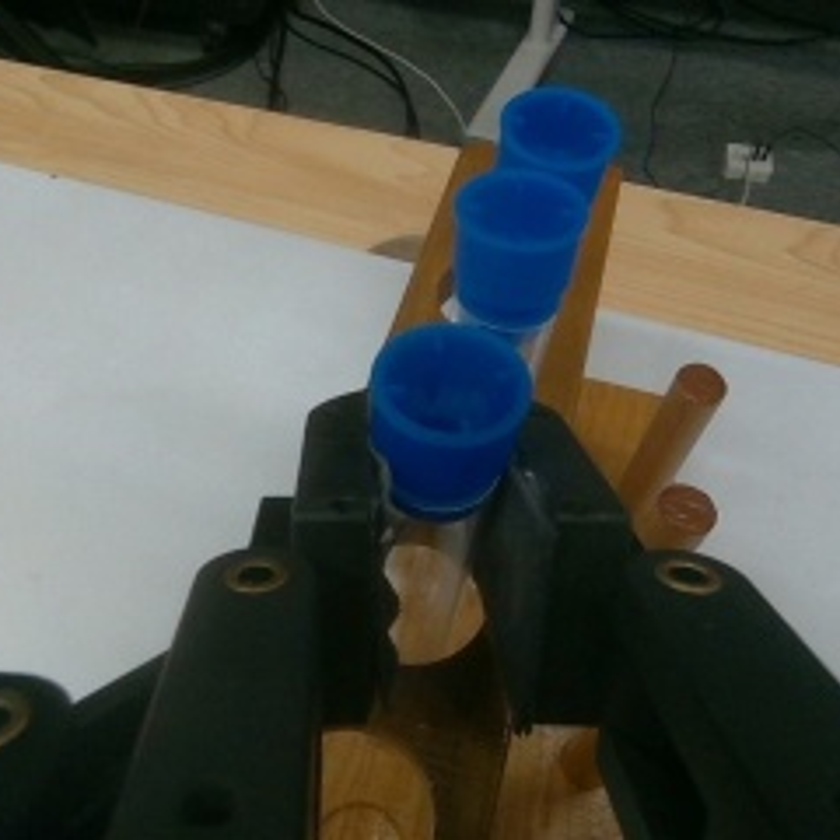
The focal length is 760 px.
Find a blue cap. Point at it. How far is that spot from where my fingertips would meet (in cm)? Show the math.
Where the fingertips would meet: at (412, 463), depth ≈ 11.2 cm
Blue cap: at (561, 127), depth ≈ 8.5 cm
Forward = object depth - fingertip depth = 8.5 - 11.2 = -2.7 cm
Right of the fingertips ≈ 1.5 cm
Down from the fingertips ≈ -3.9 cm
Distance = sqrt(forward^2 + right^2 + down^2) = sqrt((-2.7)^2 + 1.5^2 + (-3.9)^2) = 5.0 cm
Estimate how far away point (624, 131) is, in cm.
136.0
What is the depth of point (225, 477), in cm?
21.9
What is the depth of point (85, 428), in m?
0.232
